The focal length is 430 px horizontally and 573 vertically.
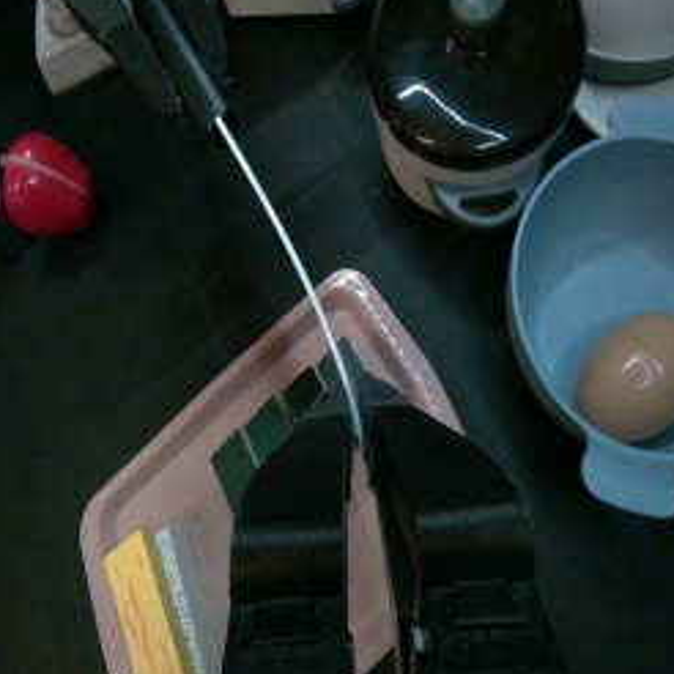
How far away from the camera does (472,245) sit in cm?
27.0

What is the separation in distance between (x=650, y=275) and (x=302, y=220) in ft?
0.697

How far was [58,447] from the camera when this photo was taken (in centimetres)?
29.4

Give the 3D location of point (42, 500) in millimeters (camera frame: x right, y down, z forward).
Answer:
(-197, 82, 287)

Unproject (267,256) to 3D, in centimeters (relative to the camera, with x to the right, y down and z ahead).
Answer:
(-4.9, -4.2, 30.0)

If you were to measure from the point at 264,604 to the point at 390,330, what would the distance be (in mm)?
190

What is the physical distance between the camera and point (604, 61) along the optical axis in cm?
24.8

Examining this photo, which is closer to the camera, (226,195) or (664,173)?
(664,173)

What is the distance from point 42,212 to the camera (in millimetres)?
302

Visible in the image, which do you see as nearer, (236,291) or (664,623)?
(664,623)

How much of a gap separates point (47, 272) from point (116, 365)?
0.311ft

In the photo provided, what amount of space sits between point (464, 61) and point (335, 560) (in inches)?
8.12

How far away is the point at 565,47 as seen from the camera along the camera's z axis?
207 millimetres

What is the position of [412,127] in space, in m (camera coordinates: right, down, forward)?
(0.038, -0.080, 0.217)

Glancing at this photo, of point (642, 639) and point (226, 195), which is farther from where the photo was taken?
point (226, 195)

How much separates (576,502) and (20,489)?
349 mm

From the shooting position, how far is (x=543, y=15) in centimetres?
21.4

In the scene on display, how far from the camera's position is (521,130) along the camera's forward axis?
204 mm

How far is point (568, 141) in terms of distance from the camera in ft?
0.882

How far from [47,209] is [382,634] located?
0.304 metres

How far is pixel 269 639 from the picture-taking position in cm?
6.7
